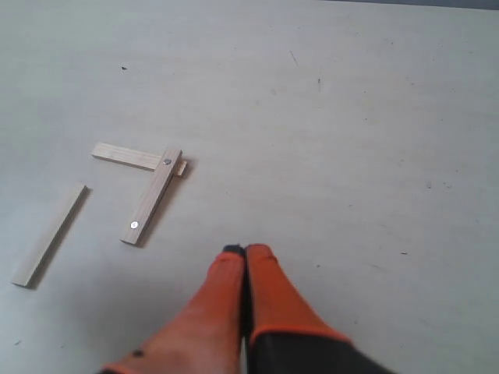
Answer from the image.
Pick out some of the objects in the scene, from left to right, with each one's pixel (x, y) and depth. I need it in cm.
wooden strip: [24, 276], 35.2 cm
wooden strip: [101, 151], 43.0 cm
wooden strip: [136, 227], 36.9 cm

